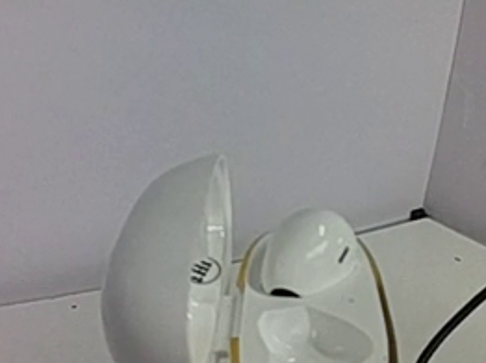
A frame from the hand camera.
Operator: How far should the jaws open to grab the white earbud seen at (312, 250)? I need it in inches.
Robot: 0.6
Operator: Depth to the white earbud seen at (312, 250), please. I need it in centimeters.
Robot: 9.7
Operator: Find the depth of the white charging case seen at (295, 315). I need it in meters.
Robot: 0.089
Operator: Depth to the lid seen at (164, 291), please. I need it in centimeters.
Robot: 8.3
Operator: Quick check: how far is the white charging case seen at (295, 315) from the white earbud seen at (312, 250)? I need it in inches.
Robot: 0.5
